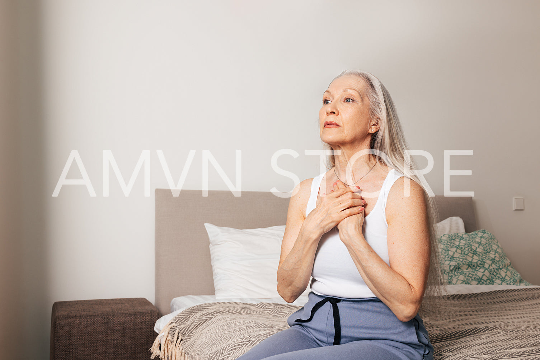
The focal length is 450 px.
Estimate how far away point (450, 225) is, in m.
3.016
